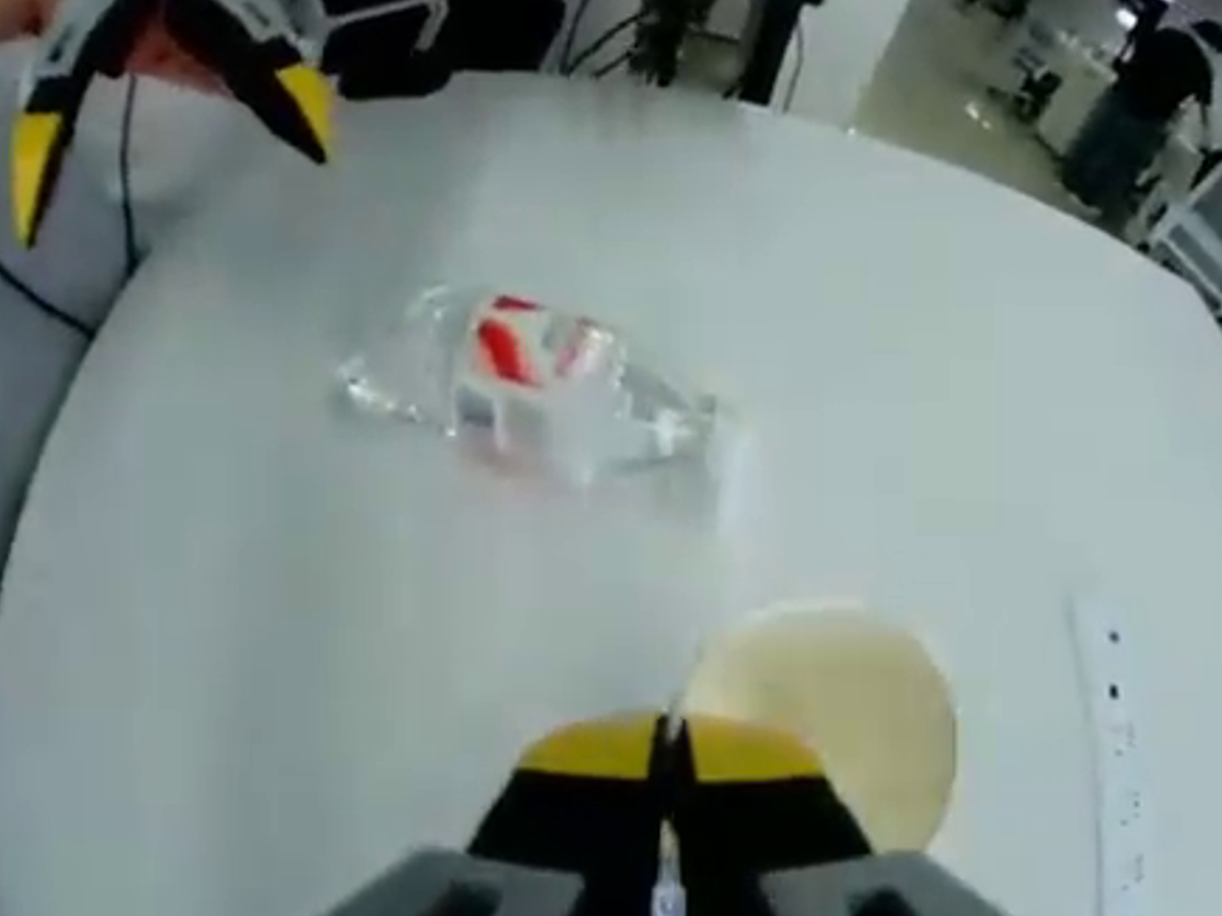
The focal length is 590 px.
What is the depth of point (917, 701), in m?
0.115
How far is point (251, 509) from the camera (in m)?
0.205
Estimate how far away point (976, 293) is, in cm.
38.6
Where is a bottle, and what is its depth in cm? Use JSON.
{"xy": [540, 386], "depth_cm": 20.2}
